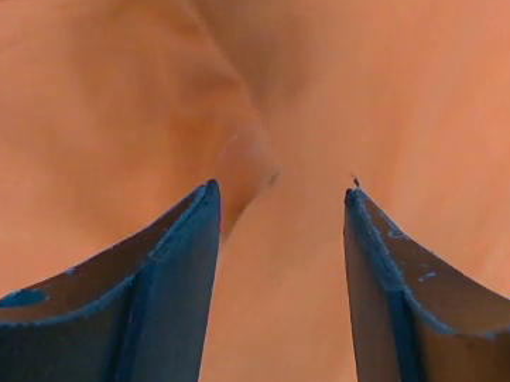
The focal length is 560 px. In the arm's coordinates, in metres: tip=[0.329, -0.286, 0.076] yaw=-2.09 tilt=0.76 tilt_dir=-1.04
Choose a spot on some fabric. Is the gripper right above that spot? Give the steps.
Fabric: pixel (472, 2)
Spot straight below the gripper: (218, 145)
Error right in the image ≈ 0.110 m
Error up in the image ≈ 0.052 m
Image right, in the arm's axes = (cos(yaw), sin(yaw)) = (cos(-2.09), sin(-2.09)) = (-0.496, -0.868)
Image up, in the arm's axes = (-sin(yaw), cos(yaw)) = (0.868, -0.496)
Move = error right × image right + error up × image up = 0.110 × (-0.496, -0.868) + 0.052 × (0.868, -0.496) = (-0.009, -0.121) m
Target = tip + move = (0.329, -0.286) + (-0.009, -0.121) = (0.320, -0.407) m
Distance to move = √((-0.009)² + (-0.121)²) = 0.121 m
Lined up (within 0.02 m)? 0.121 ≥ 0.02, so no
